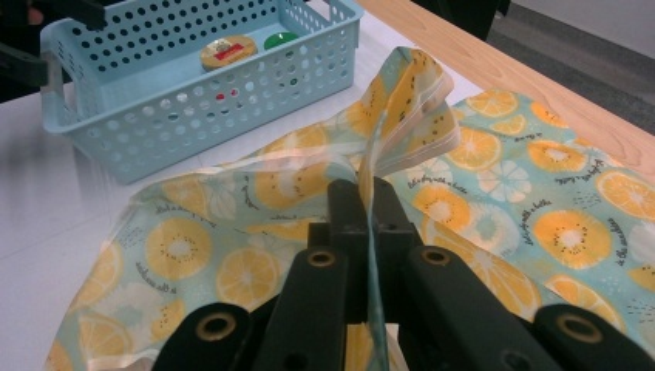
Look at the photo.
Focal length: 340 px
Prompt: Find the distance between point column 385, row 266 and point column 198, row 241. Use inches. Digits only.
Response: 8

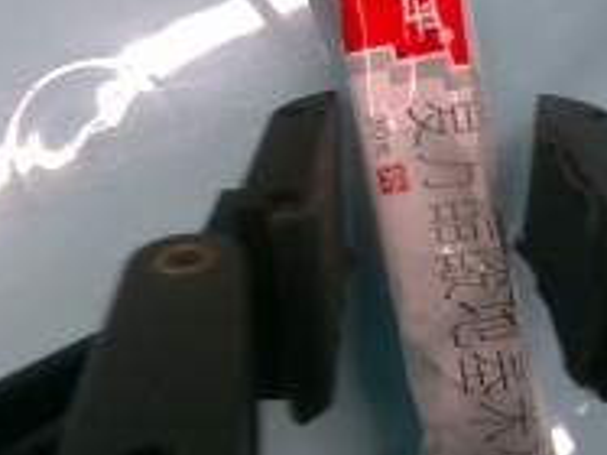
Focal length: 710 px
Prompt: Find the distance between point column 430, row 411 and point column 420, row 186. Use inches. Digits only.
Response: 1

